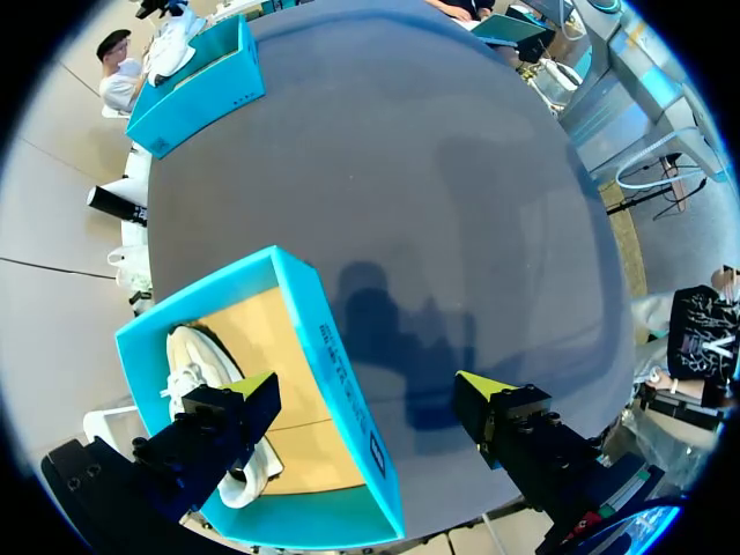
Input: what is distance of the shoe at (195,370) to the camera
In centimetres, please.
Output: 25.7 centimetres.
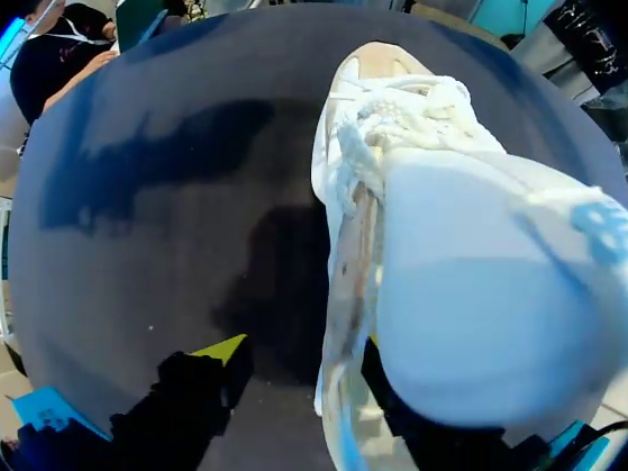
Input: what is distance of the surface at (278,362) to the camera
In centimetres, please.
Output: 16.1 centimetres.
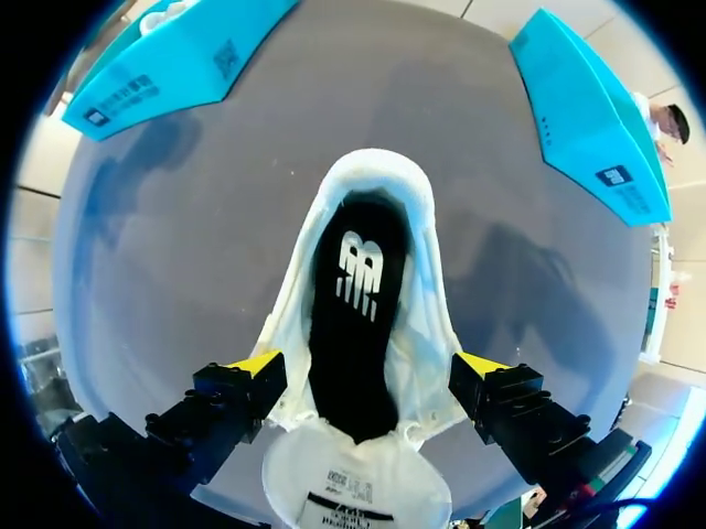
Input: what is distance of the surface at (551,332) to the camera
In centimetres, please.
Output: 22.3 centimetres.
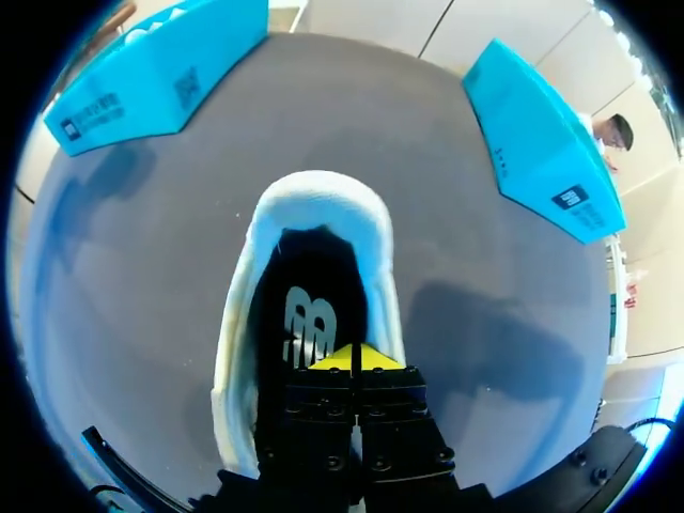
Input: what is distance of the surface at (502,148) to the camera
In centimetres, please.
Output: 23.8 centimetres.
